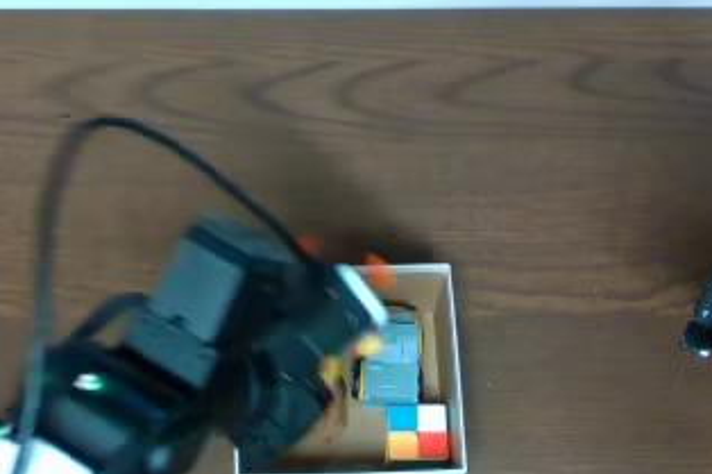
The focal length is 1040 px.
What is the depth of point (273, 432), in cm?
63.7
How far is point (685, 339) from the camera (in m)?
0.705
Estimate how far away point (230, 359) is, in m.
0.594
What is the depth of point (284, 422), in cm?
63.3
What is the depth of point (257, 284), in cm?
52.5
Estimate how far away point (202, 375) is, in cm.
51.7
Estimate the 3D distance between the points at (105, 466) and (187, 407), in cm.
5.1
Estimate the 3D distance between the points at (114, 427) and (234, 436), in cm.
18.5
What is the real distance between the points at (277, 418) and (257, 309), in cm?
11.7
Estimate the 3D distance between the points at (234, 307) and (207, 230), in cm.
4.2
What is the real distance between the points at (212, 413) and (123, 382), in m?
0.056
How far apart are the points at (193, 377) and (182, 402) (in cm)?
3.4
